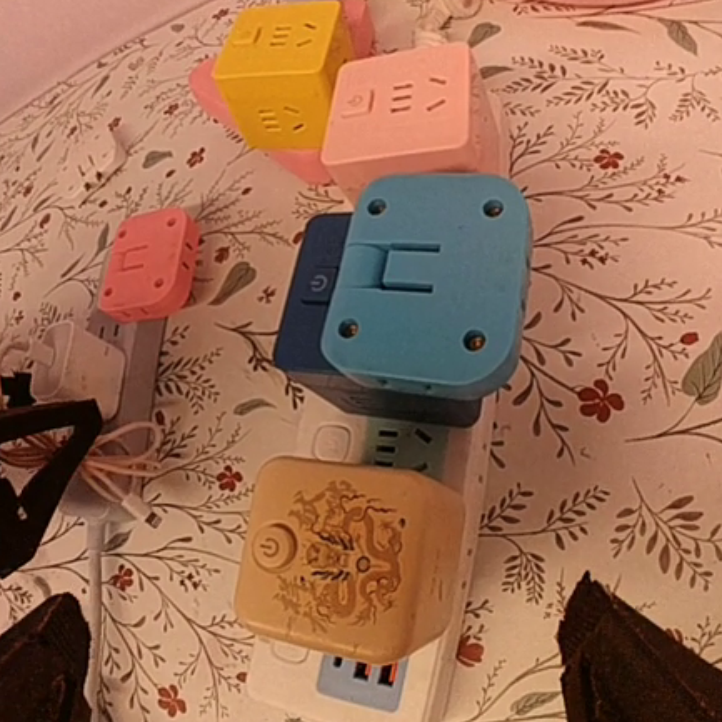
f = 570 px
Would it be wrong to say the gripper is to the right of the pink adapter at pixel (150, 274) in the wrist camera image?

no

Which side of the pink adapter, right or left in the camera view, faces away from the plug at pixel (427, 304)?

left

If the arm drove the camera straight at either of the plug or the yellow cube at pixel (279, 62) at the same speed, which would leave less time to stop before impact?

the plug

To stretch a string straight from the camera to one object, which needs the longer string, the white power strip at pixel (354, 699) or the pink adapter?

the pink adapter

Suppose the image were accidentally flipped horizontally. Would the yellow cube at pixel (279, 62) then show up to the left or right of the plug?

right

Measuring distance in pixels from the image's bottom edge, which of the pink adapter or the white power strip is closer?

the white power strip

